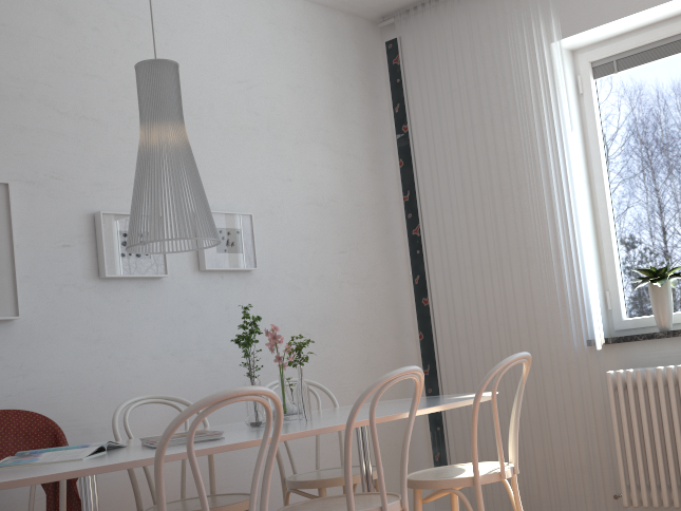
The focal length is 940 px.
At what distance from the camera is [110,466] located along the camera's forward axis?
227cm

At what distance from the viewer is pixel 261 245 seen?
15.0 ft

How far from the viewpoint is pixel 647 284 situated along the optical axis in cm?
460

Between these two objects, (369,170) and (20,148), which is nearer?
(20,148)

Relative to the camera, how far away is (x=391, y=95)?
5449 millimetres

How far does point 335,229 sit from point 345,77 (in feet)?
2.91

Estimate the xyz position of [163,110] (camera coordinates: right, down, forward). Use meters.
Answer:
(-0.55, -0.45, 2.96)

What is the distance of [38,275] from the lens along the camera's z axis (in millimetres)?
3713

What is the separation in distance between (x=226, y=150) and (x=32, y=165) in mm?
1005

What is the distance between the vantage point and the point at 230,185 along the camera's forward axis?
449 cm

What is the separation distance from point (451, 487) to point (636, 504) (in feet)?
4.53

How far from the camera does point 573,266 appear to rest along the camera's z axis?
4.55m

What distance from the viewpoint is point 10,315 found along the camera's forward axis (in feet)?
11.7

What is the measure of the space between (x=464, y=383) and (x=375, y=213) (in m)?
1.06

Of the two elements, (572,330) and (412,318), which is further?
(412,318)

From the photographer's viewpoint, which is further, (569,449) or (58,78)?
(569,449)

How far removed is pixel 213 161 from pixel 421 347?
5.45 feet

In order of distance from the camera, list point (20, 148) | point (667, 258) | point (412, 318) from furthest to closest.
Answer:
point (412, 318)
point (667, 258)
point (20, 148)

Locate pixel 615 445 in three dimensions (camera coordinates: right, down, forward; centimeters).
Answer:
(131, 90, 436)

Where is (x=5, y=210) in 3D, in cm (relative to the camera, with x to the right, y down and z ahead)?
(-125, -17, 361)

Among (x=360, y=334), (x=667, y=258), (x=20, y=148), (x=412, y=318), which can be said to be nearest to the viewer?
(x=20, y=148)

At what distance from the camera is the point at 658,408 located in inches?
161

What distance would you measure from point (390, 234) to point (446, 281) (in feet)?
1.49
